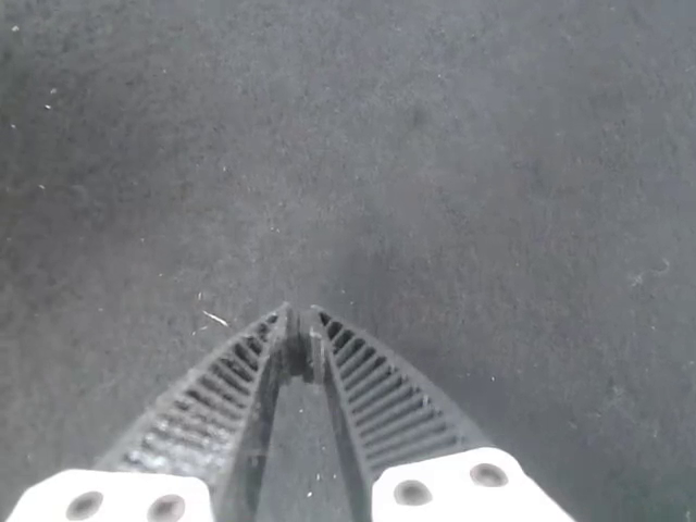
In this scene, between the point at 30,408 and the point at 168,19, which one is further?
the point at 168,19

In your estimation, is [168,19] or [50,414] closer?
[50,414]

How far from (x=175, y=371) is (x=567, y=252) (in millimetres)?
129

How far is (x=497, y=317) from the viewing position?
15.5 cm

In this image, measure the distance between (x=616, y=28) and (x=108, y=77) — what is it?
0.585 ft

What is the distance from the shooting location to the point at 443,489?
75 mm

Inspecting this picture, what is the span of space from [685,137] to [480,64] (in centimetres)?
7.2

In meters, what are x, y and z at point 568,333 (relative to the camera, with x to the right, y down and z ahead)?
(0.070, 0.025, 0.154)

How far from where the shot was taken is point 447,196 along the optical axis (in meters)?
0.163

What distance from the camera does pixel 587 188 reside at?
162 mm

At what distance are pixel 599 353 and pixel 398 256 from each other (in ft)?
0.224

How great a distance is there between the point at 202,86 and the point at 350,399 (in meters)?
0.124

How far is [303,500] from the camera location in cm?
14.6

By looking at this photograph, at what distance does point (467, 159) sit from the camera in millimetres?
165

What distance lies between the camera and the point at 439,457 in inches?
3.27

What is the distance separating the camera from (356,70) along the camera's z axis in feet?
0.564

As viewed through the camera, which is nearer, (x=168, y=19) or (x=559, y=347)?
(x=559, y=347)

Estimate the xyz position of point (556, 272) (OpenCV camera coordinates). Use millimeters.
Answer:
(68, 6, 157)

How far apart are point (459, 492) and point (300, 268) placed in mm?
96

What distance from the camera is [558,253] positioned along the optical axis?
159 mm

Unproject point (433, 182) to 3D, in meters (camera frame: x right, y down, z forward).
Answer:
(0.030, -0.024, 0.164)
